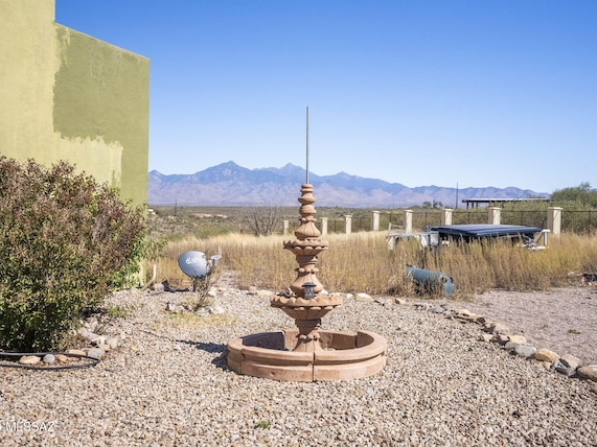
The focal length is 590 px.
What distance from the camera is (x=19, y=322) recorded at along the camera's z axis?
5.88m

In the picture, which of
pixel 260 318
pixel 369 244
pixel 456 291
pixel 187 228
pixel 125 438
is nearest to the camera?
pixel 125 438

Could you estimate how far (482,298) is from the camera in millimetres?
12230

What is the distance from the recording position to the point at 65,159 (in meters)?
9.82

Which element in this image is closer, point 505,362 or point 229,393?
point 229,393

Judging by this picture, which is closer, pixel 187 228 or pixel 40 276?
pixel 40 276

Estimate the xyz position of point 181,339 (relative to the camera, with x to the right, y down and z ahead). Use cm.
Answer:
(-145, 145, 732)

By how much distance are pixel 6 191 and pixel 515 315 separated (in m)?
8.22

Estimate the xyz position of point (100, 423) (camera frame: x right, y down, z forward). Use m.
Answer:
(-1.44, 1.46, 4.30)

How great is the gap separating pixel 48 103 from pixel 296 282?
236 inches

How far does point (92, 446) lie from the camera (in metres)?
3.90

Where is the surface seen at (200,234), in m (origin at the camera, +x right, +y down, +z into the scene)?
(-4.82, 0.54, 28.90)

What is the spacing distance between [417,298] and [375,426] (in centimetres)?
782

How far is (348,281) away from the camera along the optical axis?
41.2ft

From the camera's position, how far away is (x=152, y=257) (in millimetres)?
8943

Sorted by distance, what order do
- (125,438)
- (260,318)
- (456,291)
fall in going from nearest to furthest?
(125,438), (260,318), (456,291)

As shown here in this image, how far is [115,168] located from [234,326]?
4308 mm

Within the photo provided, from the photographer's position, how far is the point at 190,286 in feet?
38.3

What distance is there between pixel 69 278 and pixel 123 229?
113 cm

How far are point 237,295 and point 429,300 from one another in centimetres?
382

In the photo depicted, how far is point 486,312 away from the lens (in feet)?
34.7

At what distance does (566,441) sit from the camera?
4306 mm

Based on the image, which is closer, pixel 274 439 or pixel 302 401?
pixel 274 439
